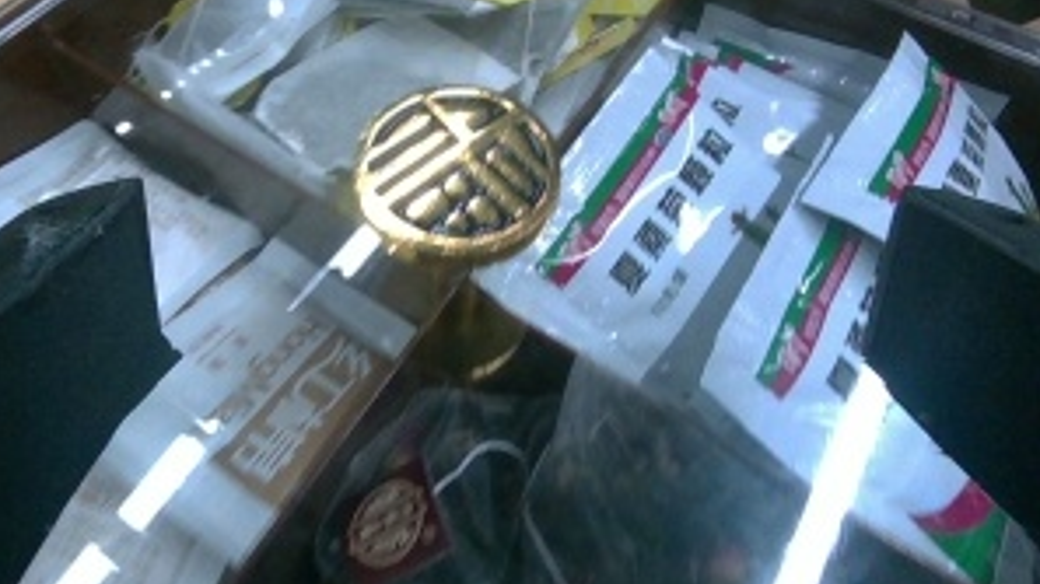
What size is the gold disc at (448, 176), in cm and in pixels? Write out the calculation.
Actual size ≈ 3.1 cm
Edge pixels: (355, 176), (558, 176)
Size in pixels = 558 - 355 = 203 px
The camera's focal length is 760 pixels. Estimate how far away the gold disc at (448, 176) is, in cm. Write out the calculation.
Depth = focal length * actual size / size in pixels = 760 * 3.1 / 203 = 11.6 cm
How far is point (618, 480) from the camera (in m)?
0.131
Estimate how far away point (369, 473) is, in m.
0.145
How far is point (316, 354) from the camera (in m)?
0.167
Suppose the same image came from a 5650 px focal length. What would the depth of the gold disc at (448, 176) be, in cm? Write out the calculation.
Depth = focal length * actual size / size in pixels = 5650 * 3.1 / 203 = 86.3 cm
